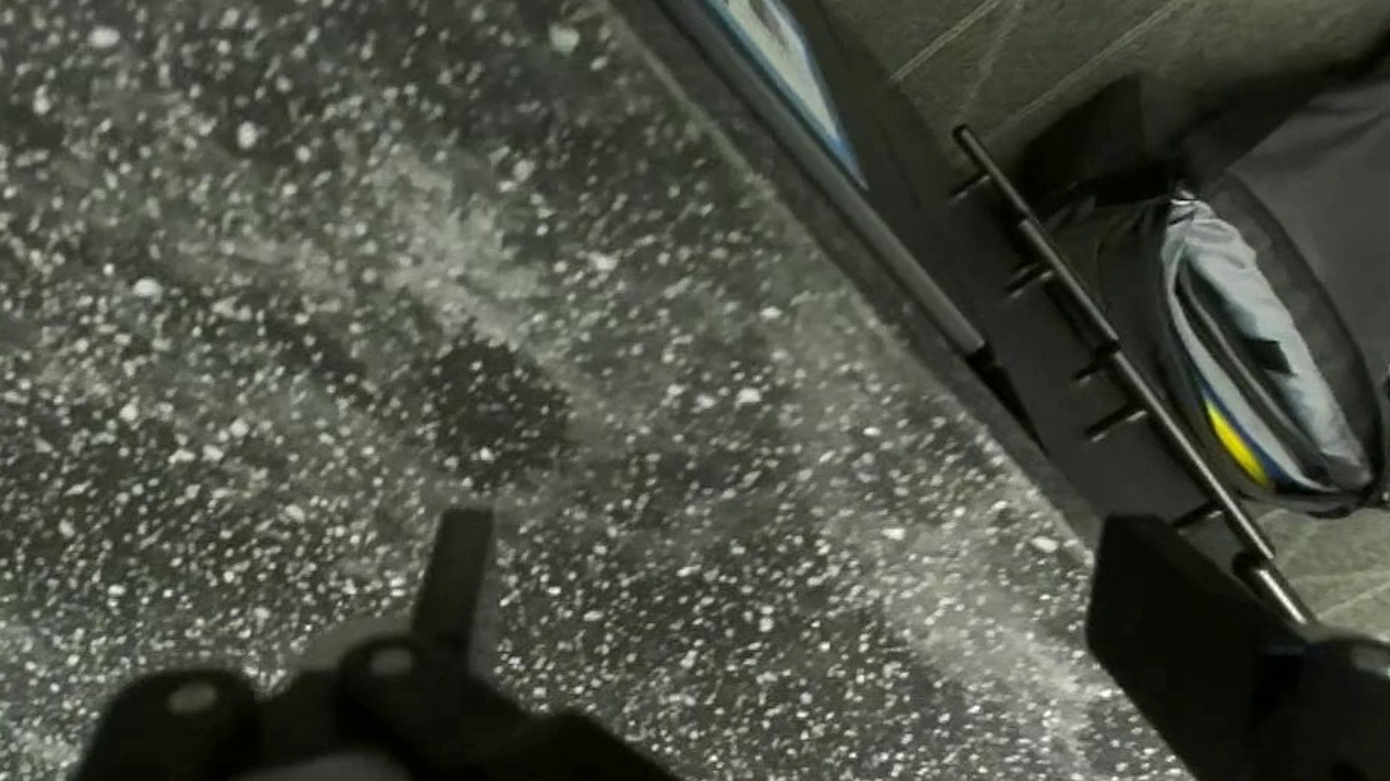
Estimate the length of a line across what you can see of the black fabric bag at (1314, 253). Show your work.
Real size ≈ 39.2 cm
Opposite edges: (1265, 83), (1387, 508)
Size in the image = sqrt((1387 - 1265)^2 + (508 - 83)^2) = 442 px
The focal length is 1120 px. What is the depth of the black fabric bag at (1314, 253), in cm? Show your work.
Distance = focal length * real size / size in the image = 1120 * 39.2 / 442 = 99.3 cm
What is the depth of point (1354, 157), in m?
0.95
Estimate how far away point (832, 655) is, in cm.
26.1
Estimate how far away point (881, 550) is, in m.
0.24
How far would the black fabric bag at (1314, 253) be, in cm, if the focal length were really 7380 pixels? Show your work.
Distance = focal length * real size / size in the image = 7380 * 39.2 / 442 = 654.5 cm
